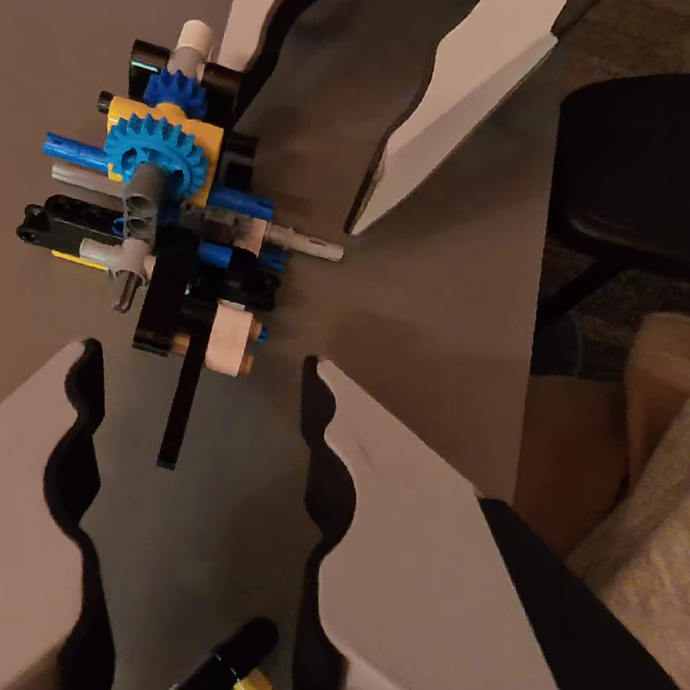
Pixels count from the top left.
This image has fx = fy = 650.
> As seen in the photo, which lies farther from the camera: pixel (66,466) or pixel (542,529)?
pixel (542,529)
> As seen in the photo, which lies farther from the camera: pixel (152,100) or pixel (408,318)?
pixel (408,318)
> As seen in the photo, which lies farther from the camera: pixel (14,416) or pixel (574,263)?
pixel (574,263)
> Checking: how far is pixel (93,492) from my camera right now?
9.3 cm
> What is the direct line distance between pixel (14,416) and pixel (66,466)?
1.5 cm
> What's the length of the vector from pixel (93,492) to pixel (574,263)?
122.7 cm
